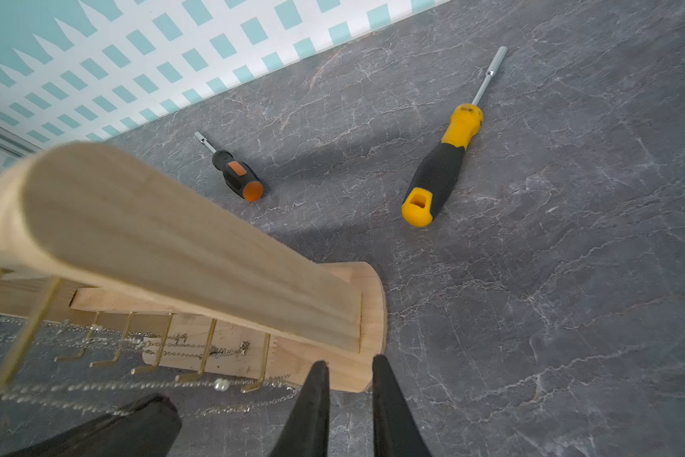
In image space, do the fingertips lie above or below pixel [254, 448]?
In the picture, the fingertips are above pixel [254, 448].
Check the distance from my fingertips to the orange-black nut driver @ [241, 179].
Distance from the fingertips to the orange-black nut driver @ [241, 179]: 25.8 centimetres.
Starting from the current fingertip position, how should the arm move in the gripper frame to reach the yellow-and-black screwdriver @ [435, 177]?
For the jaws to reach the yellow-and-black screwdriver, they need to travel 6.8 centimetres to the right, 2.8 centimetres up and 14.6 centimetres forward.
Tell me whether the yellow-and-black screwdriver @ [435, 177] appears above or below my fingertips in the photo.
In the photo, the yellow-and-black screwdriver @ [435, 177] is above the fingertips.
